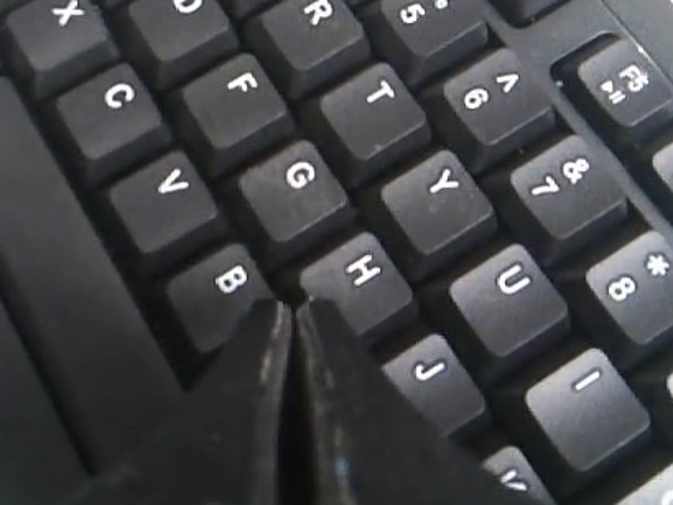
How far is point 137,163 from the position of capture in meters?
0.13

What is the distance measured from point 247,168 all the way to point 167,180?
13mm

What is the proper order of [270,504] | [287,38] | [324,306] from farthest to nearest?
[287,38] > [324,306] > [270,504]

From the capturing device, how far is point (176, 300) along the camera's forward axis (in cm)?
12.7

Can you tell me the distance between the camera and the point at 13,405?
0.13 metres

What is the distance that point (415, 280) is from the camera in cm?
13.1

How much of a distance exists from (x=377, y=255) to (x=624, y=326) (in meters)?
0.04

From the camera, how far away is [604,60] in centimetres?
13.8

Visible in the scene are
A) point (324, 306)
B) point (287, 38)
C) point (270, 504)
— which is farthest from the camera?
point (287, 38)

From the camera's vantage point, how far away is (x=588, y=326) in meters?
0.13

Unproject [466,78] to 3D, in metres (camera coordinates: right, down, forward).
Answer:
(0.022, -0.029, 0.136)

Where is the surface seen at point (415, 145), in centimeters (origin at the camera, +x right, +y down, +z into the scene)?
(1.3, -1.8, 13.5)

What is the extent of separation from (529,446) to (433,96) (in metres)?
0.06

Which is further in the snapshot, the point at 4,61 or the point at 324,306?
the point at 4,61

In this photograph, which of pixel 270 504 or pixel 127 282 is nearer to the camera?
pixel 270 504

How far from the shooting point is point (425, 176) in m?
0.13

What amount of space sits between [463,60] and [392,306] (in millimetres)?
46

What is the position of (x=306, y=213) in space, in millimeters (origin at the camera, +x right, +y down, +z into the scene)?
(-5, -6, 130)

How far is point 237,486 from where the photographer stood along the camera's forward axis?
69 mm

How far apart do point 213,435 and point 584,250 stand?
0.250 ft

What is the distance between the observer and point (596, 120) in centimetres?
13.7

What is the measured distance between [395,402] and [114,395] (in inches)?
2.13
